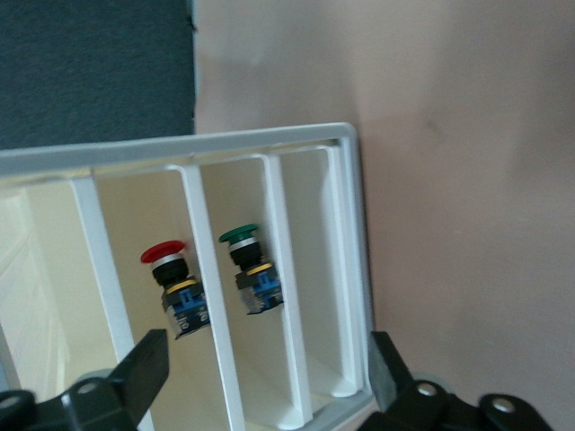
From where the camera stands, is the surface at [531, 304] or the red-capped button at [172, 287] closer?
The surface at [531, 304], by the look of it.
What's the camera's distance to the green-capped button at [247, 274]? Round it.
Somewhere near 12 in.
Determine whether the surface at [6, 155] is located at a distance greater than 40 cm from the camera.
no
